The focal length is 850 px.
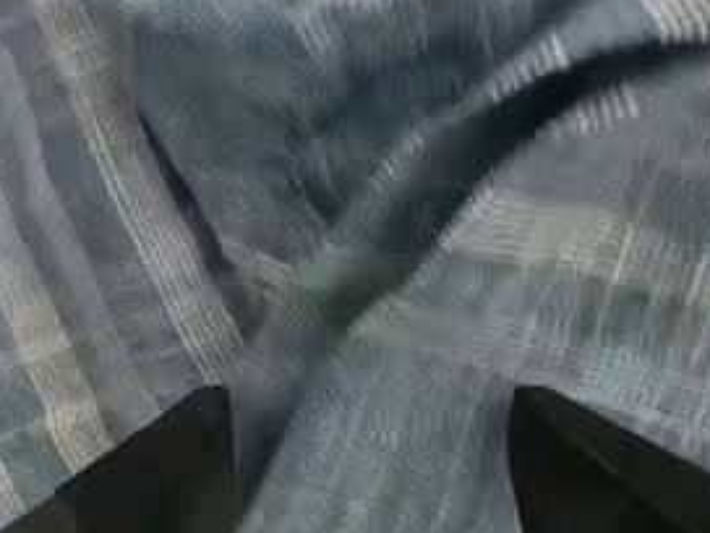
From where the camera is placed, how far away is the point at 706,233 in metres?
0.110

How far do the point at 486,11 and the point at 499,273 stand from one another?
32mm

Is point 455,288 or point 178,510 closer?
point 178,510

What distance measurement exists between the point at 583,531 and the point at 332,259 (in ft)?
0.157

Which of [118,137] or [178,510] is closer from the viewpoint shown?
[178,510]

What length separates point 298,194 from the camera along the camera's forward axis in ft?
0.381

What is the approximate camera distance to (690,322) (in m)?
0.109

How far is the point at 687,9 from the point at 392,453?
0.064 metres

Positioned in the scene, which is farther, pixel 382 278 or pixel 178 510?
pixel 382 278

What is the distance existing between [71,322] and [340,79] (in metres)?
0.052

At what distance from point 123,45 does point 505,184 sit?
0.174 ft

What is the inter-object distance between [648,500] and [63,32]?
93mm

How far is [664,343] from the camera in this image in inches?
4.31

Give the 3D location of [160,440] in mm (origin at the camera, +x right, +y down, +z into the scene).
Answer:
(-20, 18, 87)

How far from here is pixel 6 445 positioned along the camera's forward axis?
0.387 ft

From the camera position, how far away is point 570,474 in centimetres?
8.7

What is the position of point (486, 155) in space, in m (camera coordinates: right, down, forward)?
(0.017, -0.014, 0.111)

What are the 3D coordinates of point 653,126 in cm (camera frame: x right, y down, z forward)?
(3.7, -1.8, 11.0)

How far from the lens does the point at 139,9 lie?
10.8 centimetres

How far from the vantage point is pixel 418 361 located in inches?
4.21

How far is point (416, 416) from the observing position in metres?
0.107
